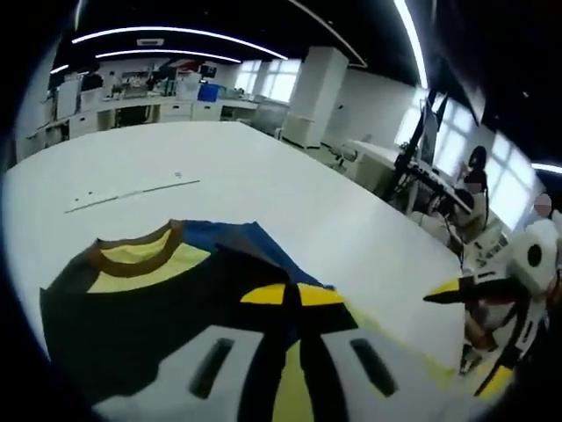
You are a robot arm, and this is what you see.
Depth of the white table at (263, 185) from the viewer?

39.2 centimetres

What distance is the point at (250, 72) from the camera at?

528.1 centimetres

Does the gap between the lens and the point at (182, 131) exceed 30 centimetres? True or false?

true

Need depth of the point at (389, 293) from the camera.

22.1 centimetres

